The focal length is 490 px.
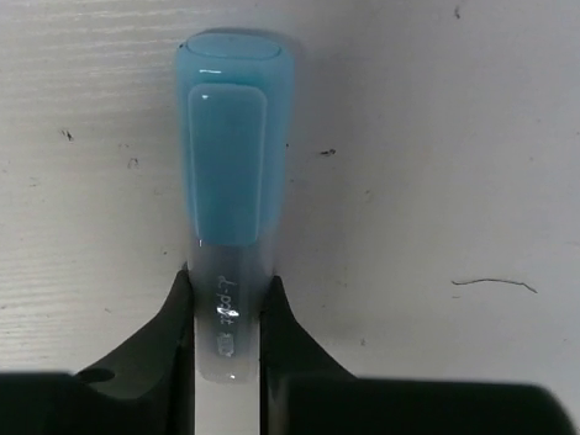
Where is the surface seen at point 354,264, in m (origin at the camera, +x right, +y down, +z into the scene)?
(0.019, 0.014, 0.146)

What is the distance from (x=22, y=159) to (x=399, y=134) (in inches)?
3.58

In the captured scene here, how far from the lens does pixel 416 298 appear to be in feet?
0.52

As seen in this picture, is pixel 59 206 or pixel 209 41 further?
pixel 59 206

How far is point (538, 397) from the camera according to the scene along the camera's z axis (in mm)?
34

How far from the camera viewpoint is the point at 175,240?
0.13 m

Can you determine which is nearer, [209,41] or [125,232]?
[209,41]

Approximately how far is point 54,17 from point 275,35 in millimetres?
44

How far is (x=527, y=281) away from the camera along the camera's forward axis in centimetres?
15.6

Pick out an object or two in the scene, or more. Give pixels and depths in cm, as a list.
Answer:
- light-blue cap (232, 164): 10.4 cm

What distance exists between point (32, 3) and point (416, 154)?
90mm

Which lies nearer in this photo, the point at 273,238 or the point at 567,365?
the point at 273,238

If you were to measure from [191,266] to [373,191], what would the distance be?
0.05 meters

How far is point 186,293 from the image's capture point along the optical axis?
0.416ft

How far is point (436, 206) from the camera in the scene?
13.2cm

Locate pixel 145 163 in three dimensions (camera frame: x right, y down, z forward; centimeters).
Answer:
(-3.6, -1.3, 11.7)

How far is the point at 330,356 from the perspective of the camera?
0.282 feet

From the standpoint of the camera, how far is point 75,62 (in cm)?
9.9
